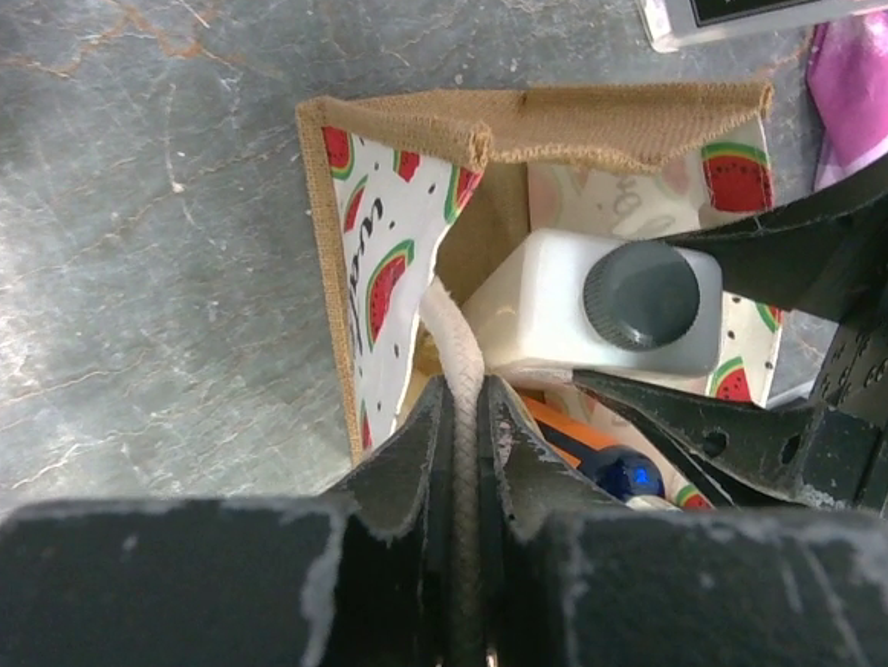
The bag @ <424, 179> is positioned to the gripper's left.
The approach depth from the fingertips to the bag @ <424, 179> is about 6cm.
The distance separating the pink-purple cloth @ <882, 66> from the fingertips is 43cm.
